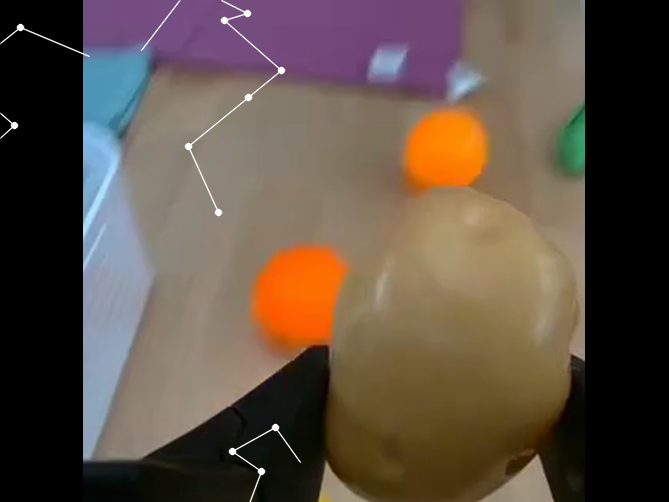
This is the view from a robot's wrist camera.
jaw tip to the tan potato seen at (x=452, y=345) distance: 0.039 m.
